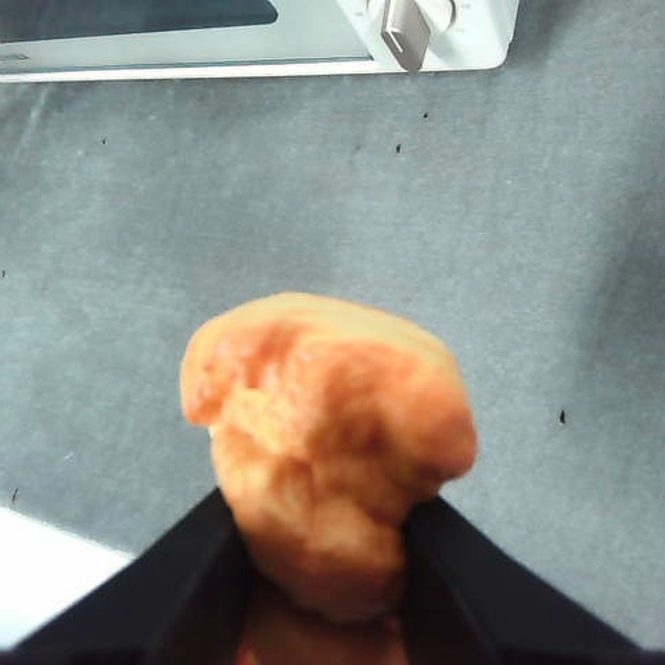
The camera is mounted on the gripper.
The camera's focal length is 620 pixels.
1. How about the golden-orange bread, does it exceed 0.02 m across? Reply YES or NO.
YES.
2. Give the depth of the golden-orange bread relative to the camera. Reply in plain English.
Maybe 0.086 m.
